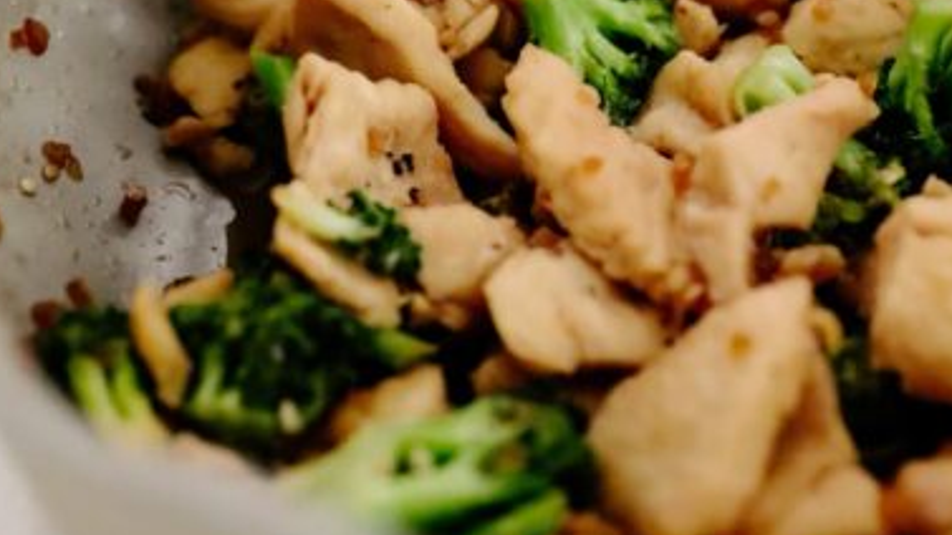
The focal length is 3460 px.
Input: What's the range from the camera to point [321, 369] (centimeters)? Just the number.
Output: 37.1
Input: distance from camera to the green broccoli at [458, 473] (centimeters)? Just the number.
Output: 35.4
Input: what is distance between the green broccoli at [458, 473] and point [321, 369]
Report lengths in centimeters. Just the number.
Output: 2.4
